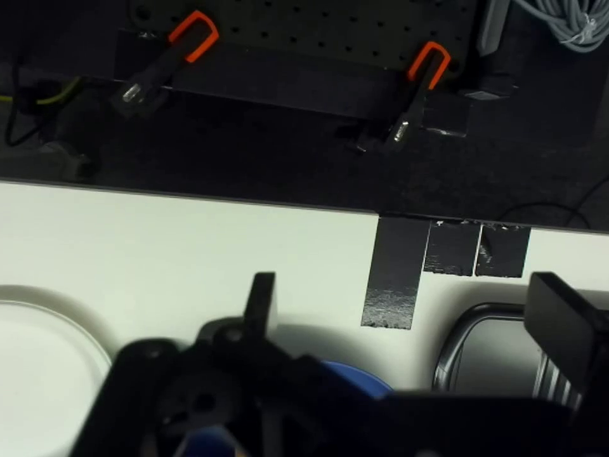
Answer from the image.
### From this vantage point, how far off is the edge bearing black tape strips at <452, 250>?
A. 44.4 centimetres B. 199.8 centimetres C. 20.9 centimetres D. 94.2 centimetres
A. 44.4 centimetres

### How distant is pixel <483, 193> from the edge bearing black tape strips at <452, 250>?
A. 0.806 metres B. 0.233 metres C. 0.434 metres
A. 0.806 metres

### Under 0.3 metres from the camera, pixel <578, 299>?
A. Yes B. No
A. Yes

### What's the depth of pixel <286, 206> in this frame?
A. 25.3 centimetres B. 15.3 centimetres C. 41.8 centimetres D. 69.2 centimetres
C. 41.8 centimetres

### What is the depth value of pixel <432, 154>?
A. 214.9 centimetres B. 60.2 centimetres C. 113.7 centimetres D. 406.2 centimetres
C. 113.7 centimetres

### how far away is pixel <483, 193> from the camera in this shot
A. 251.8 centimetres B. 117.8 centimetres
B. 117.8 centimetres

